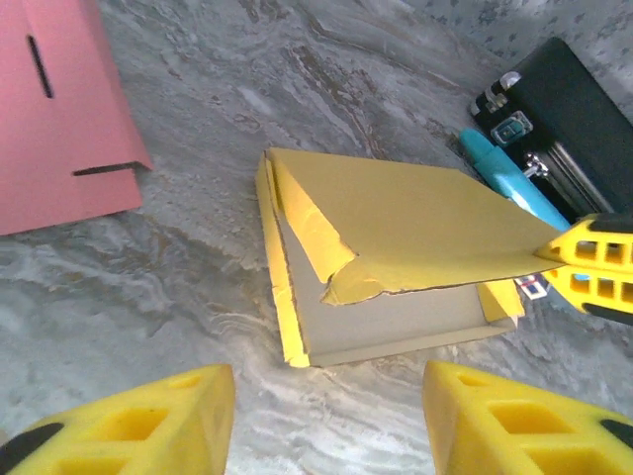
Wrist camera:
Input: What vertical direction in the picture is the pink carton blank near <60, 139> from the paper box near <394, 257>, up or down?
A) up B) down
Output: A) up
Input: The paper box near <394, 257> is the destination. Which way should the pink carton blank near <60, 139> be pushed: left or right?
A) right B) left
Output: A) right
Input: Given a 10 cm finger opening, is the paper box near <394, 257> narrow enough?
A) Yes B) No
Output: B) No
